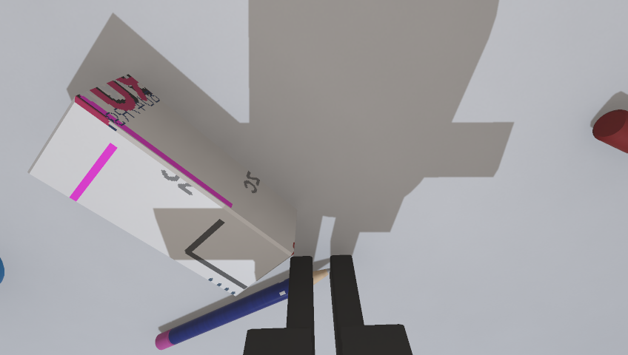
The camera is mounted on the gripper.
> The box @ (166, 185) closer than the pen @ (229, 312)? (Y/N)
Y
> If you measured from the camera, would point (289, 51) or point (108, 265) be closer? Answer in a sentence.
Of point (289, 51) and point (108, 265), the camera is closer to point (289, 51).
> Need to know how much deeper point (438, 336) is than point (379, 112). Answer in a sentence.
Point (438, 336) is farther from the camera than point (379, 112) by 0.06 metres.
